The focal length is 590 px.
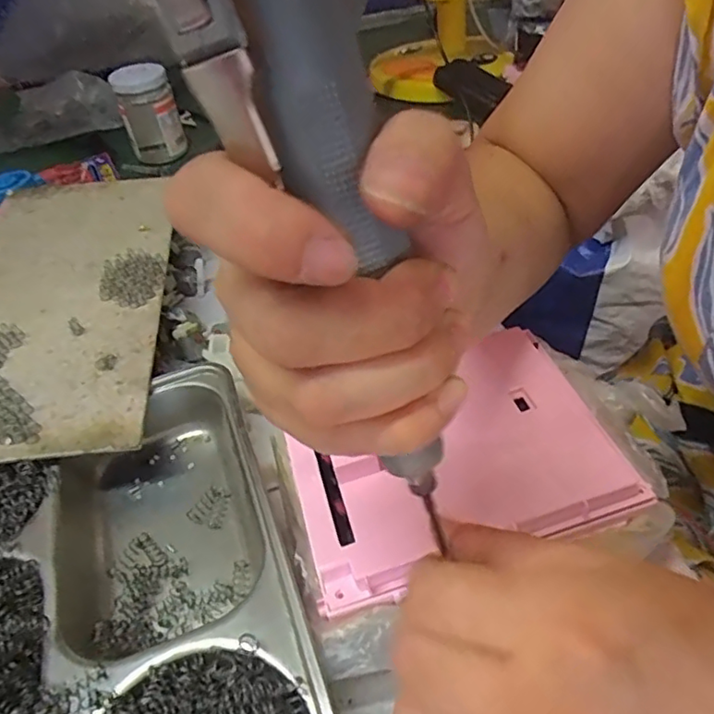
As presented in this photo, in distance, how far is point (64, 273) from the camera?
17.51 inches

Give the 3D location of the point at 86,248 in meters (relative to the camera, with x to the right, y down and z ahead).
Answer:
(-0.211, -0.085, 0.464)

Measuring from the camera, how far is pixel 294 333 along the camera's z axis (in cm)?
14.1

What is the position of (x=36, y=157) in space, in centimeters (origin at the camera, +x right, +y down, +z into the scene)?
(-39.7, -24.8, 73.6)

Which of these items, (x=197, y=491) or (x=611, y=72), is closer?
(x=611, y=72)

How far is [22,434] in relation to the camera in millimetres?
343

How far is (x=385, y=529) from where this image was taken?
0.269 m

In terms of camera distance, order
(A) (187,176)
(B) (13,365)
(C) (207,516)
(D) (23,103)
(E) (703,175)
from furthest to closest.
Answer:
(D) (23,103) > (B) (13,365) > (C) (207,516) > (E) (703,175) > (A) (187,176)

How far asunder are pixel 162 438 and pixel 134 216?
20.7cm

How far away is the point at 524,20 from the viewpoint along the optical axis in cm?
94.2

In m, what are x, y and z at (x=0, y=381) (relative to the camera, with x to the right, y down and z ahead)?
(-0.222, 0.015, 0.371)

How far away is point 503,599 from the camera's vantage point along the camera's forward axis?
0.542ft

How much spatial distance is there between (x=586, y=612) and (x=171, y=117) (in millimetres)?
694

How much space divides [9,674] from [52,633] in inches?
0.91

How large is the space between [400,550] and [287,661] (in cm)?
6.5

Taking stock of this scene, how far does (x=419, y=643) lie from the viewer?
6.94 inches

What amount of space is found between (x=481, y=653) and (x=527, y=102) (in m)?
0.286

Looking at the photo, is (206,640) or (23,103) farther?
(23,103)

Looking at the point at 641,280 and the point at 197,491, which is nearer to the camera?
the point at 197,491

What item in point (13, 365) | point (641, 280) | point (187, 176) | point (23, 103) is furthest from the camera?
point (23, 103)

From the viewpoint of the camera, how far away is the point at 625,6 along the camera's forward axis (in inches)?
10.05

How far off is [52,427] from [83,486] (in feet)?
0.128

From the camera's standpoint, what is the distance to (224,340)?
43.2cm
